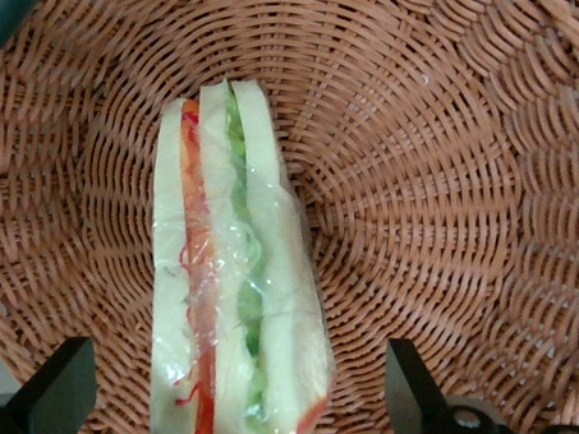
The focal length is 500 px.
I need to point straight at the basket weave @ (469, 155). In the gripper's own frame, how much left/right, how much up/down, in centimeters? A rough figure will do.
9cm to the right and 6cm up
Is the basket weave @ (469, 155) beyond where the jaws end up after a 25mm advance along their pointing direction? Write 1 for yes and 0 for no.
1
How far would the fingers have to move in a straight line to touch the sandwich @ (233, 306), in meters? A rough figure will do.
approx. 0.02m
